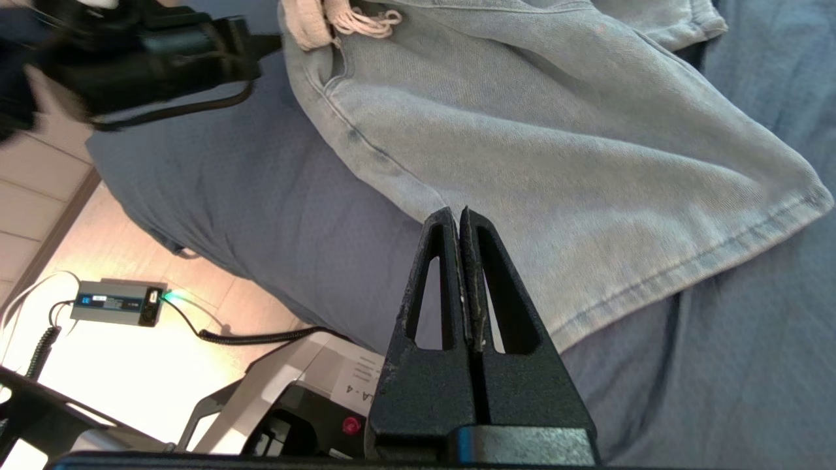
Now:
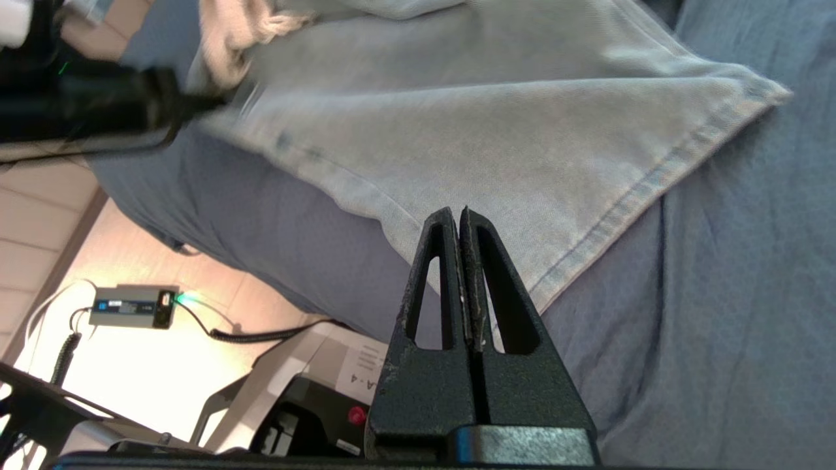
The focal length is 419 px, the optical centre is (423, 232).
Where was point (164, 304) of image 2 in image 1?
[152, 301]
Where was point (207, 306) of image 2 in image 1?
[196, 305]
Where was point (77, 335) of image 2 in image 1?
[56, 329]
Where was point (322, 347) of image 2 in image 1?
[319, 356]
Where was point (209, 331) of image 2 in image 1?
[198, 332]
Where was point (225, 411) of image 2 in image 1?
[216, 415]
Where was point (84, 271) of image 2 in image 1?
[67, 262]
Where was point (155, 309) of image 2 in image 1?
[141, 306]
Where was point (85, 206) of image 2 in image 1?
[71, 197]
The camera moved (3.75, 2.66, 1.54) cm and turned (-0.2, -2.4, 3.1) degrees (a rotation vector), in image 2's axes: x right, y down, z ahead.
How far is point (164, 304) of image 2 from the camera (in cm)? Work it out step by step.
In image 1: (152, 301)
Lens distortion: small
Corrected for the turn = (152, 301) rotated by (0.2, 2.4, -3.1) degrees = (180, 311)
Disparity in x = 180 − 164 = 16 px
Pixels from centre = 180 − 423 = -243 px
Depth = (focal length × move right − pixels from centre × move ahead) / disparity = (419 × 3.75 − (-243) × 1.54) / 16 = (1571.25 − (-374.22)) / 16 = 1945.47 / 16 = 121.6 cm
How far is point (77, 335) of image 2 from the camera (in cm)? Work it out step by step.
In image 1: (56, 329)
Lens distortion: too large to triangulate
Estimated depth ≈ 134.6 cm
